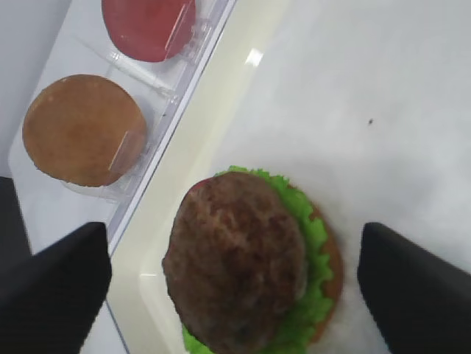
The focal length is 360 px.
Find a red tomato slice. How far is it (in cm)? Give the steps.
Location: (149, 29)
Opposite edges: (108, 30), (191, 30)
Size in the image = 191 - 108 = 83 px
Real size ≈ 6.9 cm
Distance = focal length * real size / size in the image = 360 * 6.9 / 83 = 29.9 cm
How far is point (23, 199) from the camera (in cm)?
56.5
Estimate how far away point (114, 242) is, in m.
0.336
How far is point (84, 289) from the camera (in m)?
0.104
